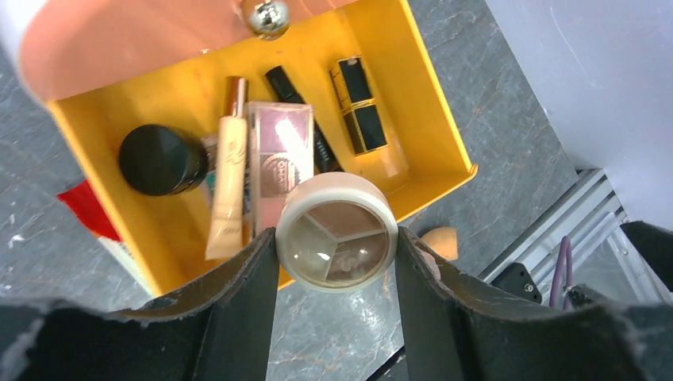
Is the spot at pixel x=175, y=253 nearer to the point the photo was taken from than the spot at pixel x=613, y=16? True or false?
true
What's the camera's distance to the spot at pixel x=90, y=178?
0.170 meters
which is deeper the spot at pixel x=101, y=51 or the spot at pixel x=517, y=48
the spot at pixel x=517, y=48
